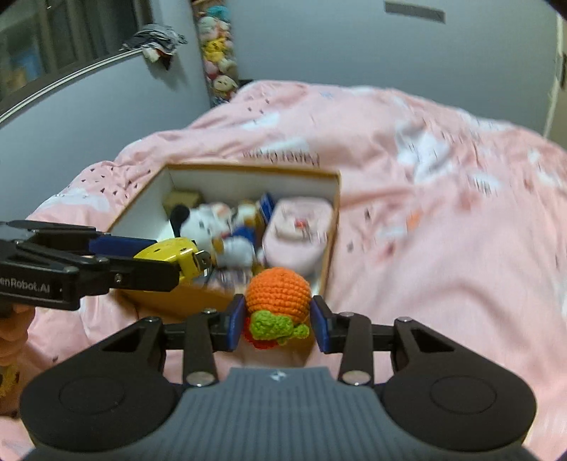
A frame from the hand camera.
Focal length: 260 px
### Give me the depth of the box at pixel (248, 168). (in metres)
0.391m or so.

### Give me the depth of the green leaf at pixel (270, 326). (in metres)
0.128m or so.

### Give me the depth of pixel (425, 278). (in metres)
0.196m or so.

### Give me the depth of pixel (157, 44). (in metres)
1.220m or so.

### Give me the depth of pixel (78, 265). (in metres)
0.097m or so.

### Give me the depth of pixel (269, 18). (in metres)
1.459m or so.

